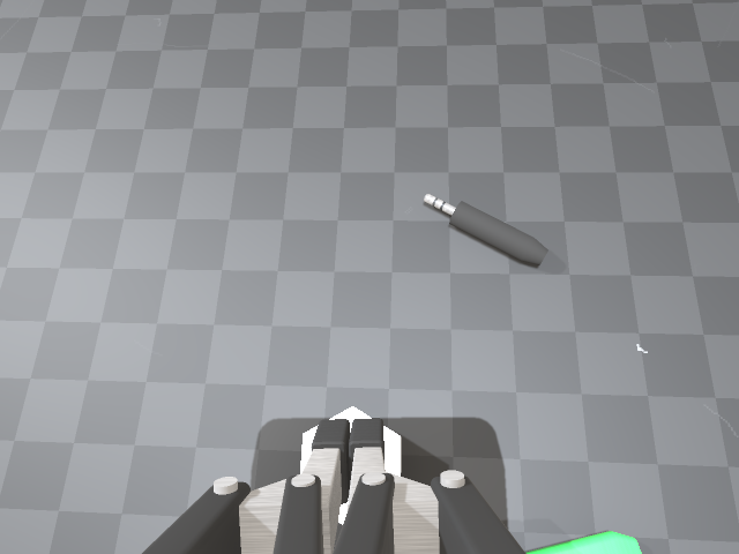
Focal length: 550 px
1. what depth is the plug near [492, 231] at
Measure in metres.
0.210 metres
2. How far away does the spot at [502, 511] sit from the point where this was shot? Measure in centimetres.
18.4 centimetres
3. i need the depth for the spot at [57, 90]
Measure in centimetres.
26.2 centimetres
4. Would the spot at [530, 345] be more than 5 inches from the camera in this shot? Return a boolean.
true
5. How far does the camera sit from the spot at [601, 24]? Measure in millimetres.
256 millimetres
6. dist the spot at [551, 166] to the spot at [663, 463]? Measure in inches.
4.7 inches
